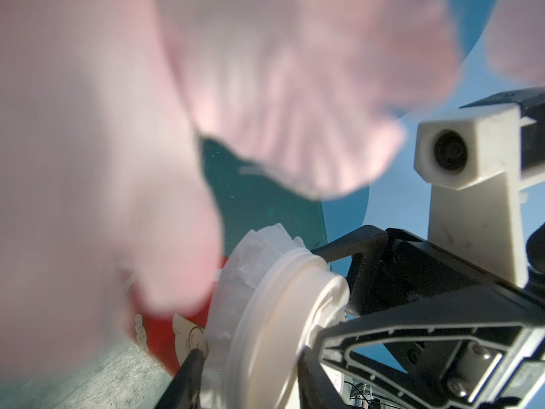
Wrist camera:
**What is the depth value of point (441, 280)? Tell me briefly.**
The distance from the camera to point (441, 280) is 13.4 centimetres.

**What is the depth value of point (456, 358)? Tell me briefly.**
The distance from the camera to point (456, 358) is 10.9 centimetres.

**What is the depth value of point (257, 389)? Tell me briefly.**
The distance from the camera to point (257, 389) is 7.9 centimetres.

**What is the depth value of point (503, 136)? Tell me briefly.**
The distance from the camera to point (503, 136) is 11.0 centimetres.

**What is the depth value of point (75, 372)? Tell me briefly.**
The distance from the camera to point (75, 372) is 16.2 centimetres.

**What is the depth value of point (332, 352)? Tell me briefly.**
The distance from the camera to point (332, 352) is 10.6 centimetres.

